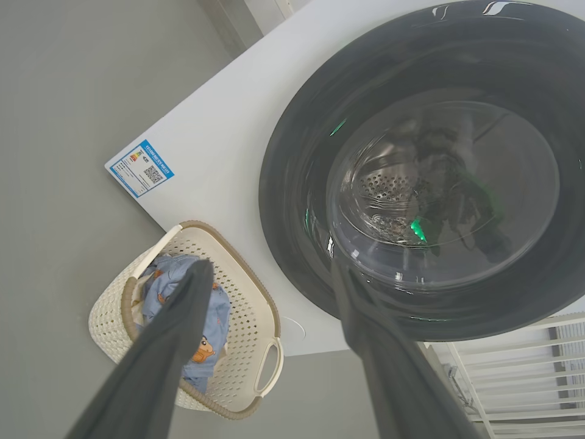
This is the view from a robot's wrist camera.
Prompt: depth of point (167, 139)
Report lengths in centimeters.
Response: Its depth is about 43.1 centimeters.

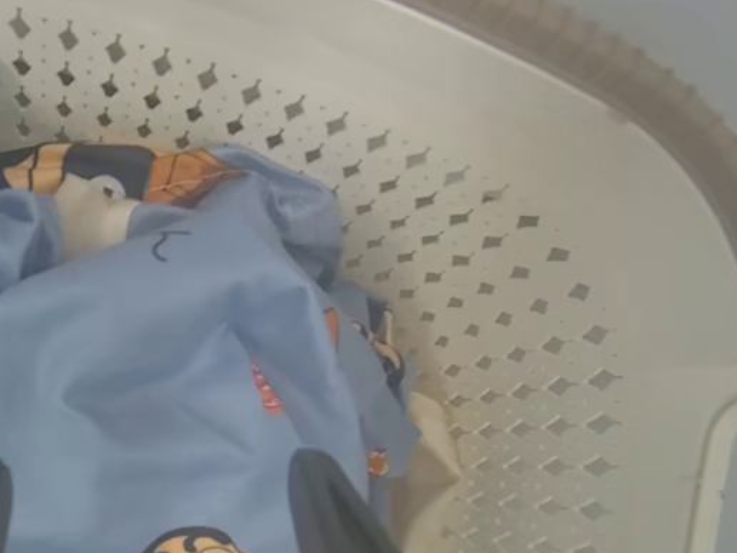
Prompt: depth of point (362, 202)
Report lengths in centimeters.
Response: Its depth is about 22.6 centimeters.

